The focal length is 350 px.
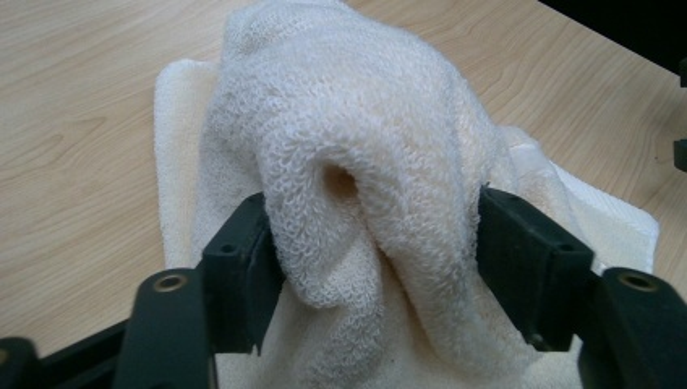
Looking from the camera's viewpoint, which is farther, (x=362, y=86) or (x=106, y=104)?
(x=106, y=104)

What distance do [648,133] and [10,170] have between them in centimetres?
42.7

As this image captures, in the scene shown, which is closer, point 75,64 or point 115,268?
point 115,268

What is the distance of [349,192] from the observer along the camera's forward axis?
0.271 feet

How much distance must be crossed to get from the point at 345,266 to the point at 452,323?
0.034m

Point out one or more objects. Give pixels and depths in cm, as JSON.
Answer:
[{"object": "towel", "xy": [357, 146], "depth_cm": 7.2}]

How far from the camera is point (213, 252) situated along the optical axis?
69 mm

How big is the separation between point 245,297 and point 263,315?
11 mm

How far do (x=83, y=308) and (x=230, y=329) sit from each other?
0.140 meters

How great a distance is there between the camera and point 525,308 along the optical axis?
0.076 m

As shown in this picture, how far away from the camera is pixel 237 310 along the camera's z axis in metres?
0.069

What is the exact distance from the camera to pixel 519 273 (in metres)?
0.078

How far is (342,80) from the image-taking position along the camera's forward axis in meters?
0.078

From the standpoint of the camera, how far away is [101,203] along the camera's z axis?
192 millimetres

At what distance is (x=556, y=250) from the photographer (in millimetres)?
68

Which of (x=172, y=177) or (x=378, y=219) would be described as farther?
(x=172, y=177)

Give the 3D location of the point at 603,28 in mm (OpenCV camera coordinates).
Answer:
(276, -177, 371)

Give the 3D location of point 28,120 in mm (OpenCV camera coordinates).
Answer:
(-195, -46, 216)
